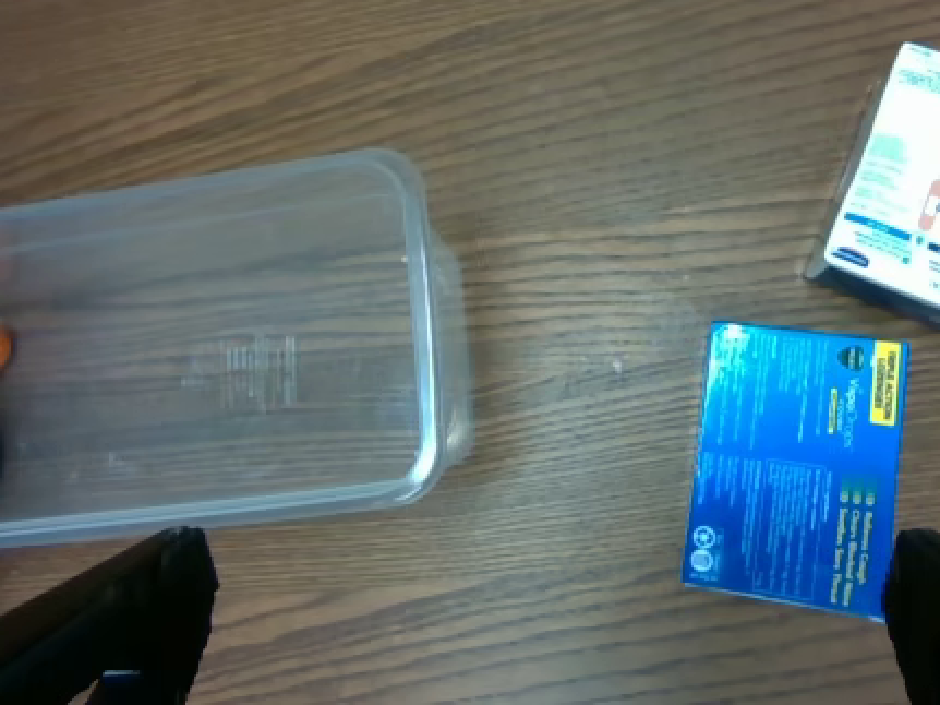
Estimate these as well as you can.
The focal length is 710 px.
find the forward offset of the container located at (227,389) from the fingertips along the gripper's pointing direction
Answer in millimeters.
Answer:
244 millimetres.
Lateral shift needed to align the end effector with the container located at (227,389)? Answer in millimeters.
Answer:
Left 164 millimetres.
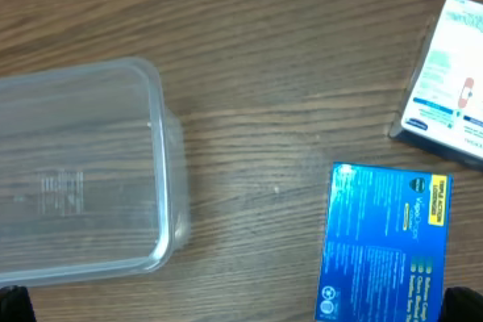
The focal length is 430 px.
find the forward offset of the container located at (44,203) from the fingertips along the gripper's pointing direction
Answer in millimeters.
Answer:
243 millimetres.
Lateral shift needed to align the end effector with the container located at (44,203)? Answer in millimeters.
Answer:
Left 161 millimetres.
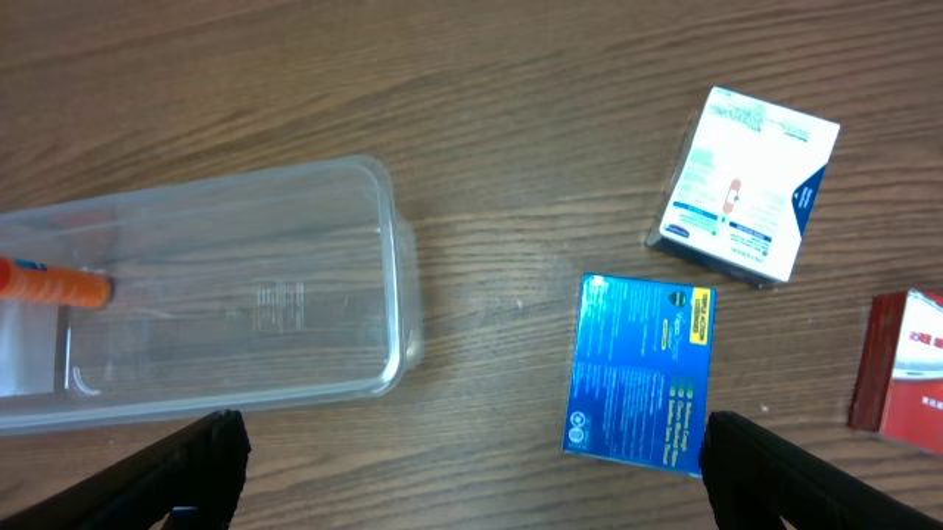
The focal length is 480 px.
find the forward offset of the container located at (260,317) from the fingertips along the gripper's pointing direction
Answer in millimeters.
Answer:
244 millimetres.
Lateral shift needed to align the end effector with the container located at (260,317)? Answer in millimeters.
Answer:
Left 161 millimetres.
